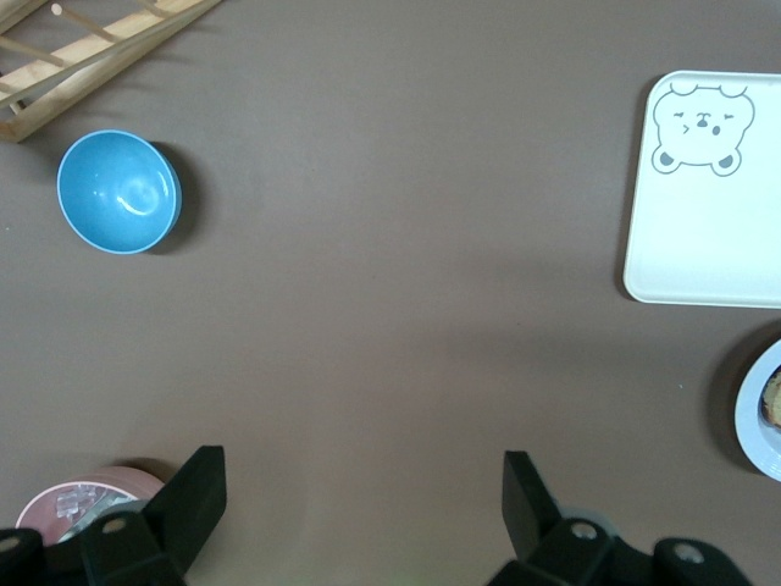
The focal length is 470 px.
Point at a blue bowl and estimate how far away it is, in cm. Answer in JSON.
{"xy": [117, 188], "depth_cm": 55.6}
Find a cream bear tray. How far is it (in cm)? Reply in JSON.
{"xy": [703, 247], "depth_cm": 57.2}
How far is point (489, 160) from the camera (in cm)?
56.0
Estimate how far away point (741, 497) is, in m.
0.633
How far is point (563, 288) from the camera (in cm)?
58.7
